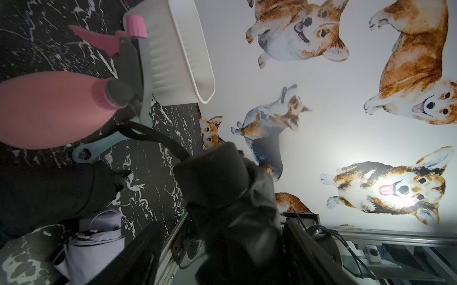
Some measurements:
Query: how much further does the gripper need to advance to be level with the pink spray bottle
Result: It's 9 cm.
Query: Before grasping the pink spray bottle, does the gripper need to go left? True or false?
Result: True.
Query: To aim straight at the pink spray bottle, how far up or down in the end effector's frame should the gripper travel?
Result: Roughly 5 cm up.
